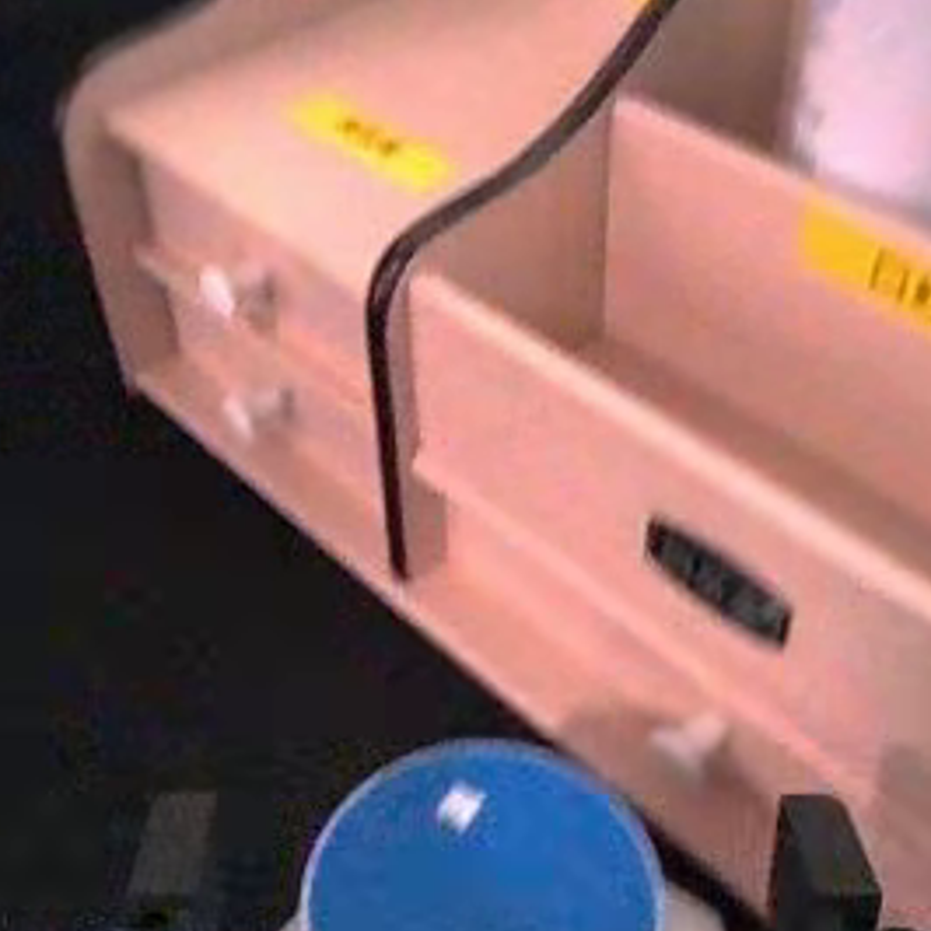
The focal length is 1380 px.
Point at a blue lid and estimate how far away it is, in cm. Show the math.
Location: (484, 890)
Opposite edges: (306, 906), (659, 906)
Size in the image = 659 - 306 = 353 px
True size ~ 5.2 cm
Distance = focal length * true size / size in the image = 1380 * 5.2 / 353 = 20.3 cm
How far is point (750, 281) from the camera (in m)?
0.273
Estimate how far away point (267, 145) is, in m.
0.315
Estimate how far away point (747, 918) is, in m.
0.262
